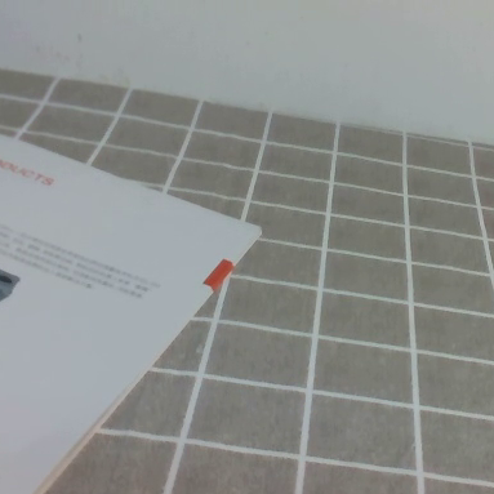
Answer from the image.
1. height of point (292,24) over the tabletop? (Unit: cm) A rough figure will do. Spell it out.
six centimetres
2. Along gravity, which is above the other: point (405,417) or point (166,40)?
point (166,40)
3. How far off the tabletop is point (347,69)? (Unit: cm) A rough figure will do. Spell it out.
four centimetres
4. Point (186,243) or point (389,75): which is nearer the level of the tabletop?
point (186,243)
